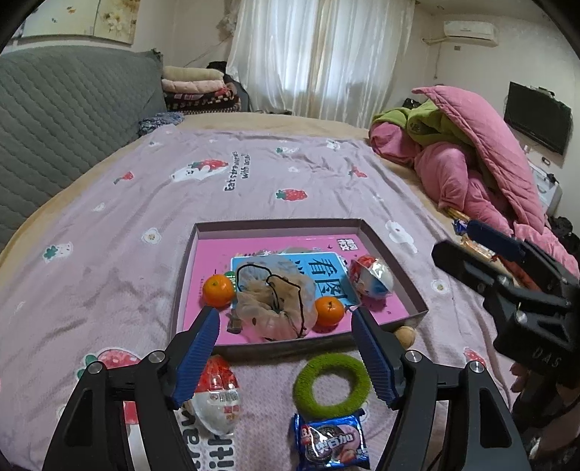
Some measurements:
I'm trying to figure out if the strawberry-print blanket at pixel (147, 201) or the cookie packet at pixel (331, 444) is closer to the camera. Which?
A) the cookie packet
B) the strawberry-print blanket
A)
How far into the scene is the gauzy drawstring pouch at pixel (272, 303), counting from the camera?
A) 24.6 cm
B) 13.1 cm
A)
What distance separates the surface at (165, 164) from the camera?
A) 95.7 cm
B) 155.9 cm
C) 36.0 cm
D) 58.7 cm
D)
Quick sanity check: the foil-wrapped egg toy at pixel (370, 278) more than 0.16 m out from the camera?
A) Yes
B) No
A)
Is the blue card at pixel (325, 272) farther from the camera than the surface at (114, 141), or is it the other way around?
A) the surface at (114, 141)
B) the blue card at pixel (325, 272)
A)
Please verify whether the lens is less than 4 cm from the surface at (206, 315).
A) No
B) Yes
A)
